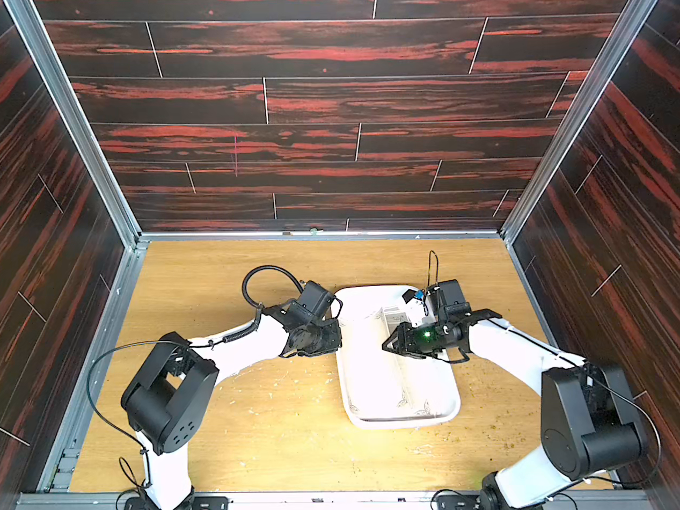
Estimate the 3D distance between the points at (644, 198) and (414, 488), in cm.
72.3
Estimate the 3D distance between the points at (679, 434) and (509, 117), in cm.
73.1
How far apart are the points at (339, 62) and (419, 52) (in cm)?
17.0
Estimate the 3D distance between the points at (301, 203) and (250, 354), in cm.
67.4
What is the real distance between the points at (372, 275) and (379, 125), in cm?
41.0
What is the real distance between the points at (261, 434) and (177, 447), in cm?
38.0
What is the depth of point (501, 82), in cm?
88.4
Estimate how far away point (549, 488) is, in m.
0.545
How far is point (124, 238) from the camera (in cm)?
123.0
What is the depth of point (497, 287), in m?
1.107
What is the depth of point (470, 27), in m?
0.793
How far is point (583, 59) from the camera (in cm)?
85.3
